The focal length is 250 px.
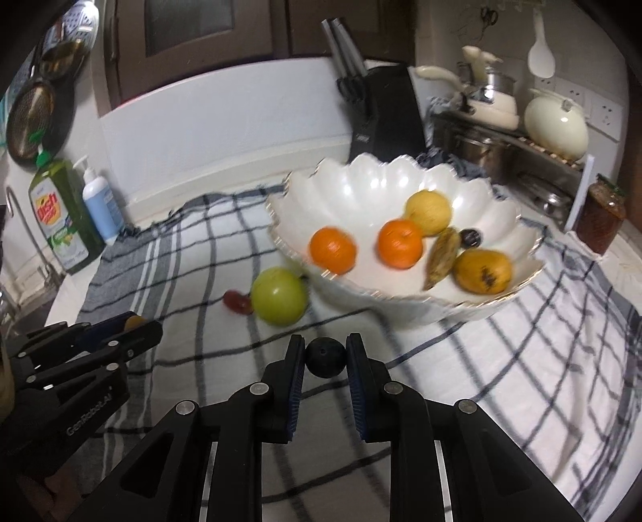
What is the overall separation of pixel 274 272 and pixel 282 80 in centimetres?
41.6

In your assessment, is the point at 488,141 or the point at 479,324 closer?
the point at 479,324

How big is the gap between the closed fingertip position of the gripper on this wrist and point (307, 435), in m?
0.071

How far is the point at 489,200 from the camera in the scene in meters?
0.258

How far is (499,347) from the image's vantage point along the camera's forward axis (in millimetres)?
172

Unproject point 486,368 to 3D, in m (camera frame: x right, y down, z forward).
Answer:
(0.133, 0.075, 0.161)

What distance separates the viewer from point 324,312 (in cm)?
21.8

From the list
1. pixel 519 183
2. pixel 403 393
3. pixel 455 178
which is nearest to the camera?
pixel 403 393

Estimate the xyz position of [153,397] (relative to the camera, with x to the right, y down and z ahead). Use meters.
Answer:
(-0.146, 0.103, 0.154)

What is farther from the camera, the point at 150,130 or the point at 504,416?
the point at 150,130

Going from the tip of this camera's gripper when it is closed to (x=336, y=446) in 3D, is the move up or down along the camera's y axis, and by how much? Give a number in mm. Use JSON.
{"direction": "down", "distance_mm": 74}

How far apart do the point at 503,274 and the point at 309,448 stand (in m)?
0.193

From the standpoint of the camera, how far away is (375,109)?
36.4cm

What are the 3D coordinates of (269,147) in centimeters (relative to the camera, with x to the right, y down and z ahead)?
(-11.4, -26.5, 45.5)

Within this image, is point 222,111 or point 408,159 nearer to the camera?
point 408,159

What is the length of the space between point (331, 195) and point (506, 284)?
0.771ft

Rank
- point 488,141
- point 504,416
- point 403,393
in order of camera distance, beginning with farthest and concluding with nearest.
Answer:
point 488,141
point 504,416
point 403,393

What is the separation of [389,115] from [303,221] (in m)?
0.296

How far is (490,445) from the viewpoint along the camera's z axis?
0.043 m

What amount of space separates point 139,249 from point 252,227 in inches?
8.14

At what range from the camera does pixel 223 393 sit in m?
0.163

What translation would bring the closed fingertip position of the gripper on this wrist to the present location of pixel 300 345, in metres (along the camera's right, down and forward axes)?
(-0.012, -0.006, -0.024)

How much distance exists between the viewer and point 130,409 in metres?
0.142

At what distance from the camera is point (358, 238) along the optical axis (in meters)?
0.286

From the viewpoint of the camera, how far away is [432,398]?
15.1 cm

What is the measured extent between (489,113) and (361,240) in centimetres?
42.7

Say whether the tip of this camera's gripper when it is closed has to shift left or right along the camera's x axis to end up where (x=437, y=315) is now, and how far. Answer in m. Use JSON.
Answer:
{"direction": "right", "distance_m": 0.071}
